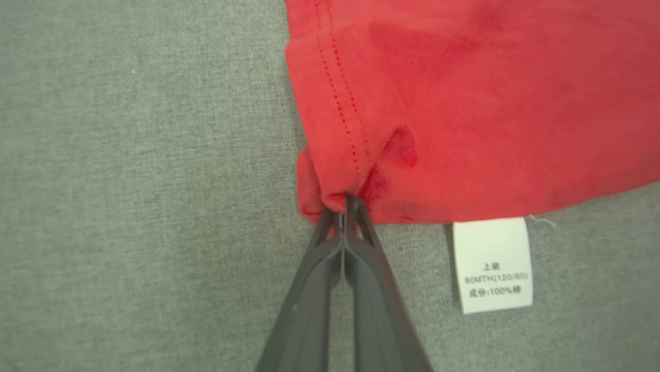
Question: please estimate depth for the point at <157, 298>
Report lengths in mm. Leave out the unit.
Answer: 91

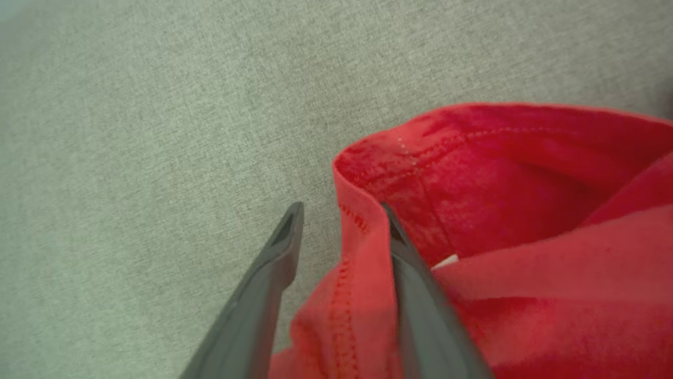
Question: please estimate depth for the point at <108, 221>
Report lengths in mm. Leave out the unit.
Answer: 137

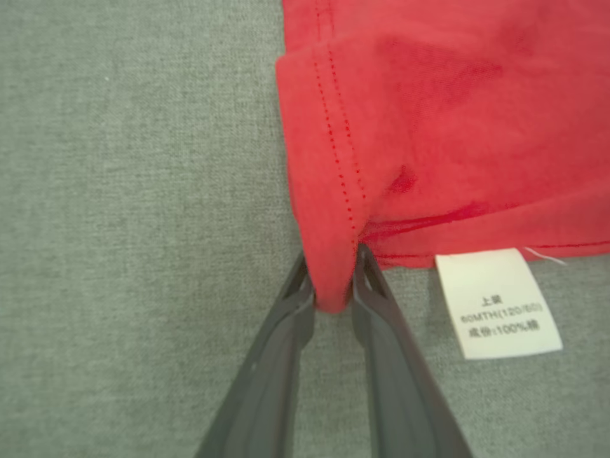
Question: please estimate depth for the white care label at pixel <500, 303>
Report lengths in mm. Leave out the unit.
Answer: 84

